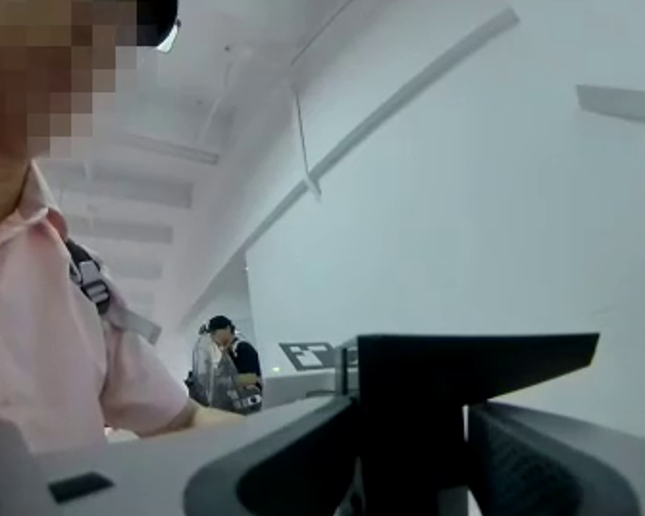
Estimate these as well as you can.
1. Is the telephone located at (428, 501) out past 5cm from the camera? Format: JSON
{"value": true}
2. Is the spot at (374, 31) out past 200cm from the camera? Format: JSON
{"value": false}
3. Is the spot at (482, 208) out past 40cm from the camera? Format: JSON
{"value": true}
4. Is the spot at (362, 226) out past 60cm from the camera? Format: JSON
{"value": true}
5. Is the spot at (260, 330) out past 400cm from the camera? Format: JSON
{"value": false}
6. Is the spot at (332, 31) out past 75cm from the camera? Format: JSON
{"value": true}
